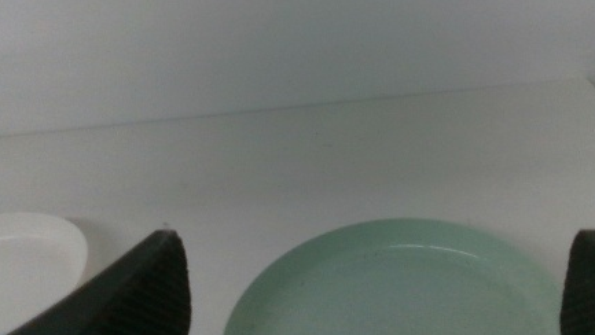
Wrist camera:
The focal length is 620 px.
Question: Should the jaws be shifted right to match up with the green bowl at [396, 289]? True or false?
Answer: True

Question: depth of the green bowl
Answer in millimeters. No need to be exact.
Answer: Roughly 379 mm.

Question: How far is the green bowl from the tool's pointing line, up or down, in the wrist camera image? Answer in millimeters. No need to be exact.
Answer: Go 159 mm down.

